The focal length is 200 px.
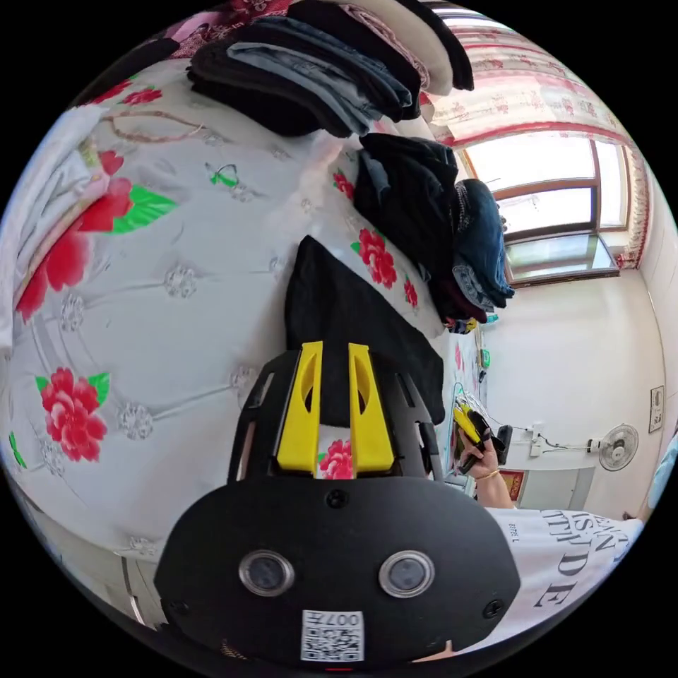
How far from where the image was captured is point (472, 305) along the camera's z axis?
0.643m

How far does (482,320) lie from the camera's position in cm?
68.4

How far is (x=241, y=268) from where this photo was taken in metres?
0.201

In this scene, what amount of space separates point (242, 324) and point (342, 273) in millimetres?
171

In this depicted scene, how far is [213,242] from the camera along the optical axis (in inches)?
6.94

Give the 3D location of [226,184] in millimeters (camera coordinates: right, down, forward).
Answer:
(-150, -206, 181)

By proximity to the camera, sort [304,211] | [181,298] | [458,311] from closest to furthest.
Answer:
[181,298], [304,211], [458,311]

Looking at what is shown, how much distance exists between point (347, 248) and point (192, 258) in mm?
268

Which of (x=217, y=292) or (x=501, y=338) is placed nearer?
(x=217, y=292)

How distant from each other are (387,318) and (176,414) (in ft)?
1.217

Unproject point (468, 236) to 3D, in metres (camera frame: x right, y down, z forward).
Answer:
(0.337, -0.284, 0.420)

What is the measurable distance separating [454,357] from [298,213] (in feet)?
2.974

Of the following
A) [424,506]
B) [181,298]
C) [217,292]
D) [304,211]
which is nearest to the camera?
[424,506]

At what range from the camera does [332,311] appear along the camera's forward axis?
0.912ft

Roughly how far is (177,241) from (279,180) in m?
0.195

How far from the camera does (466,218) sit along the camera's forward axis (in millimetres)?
430

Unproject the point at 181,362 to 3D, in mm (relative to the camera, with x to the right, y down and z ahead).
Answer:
(-151, 18, 150)

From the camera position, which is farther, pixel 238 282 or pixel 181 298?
pixel 238 282

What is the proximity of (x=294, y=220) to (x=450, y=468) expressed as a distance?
112.0cm

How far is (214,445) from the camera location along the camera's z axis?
160 mm

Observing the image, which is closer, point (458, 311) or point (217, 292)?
point (217, 292)

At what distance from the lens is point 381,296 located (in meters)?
0.384

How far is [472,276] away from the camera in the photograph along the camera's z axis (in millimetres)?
519
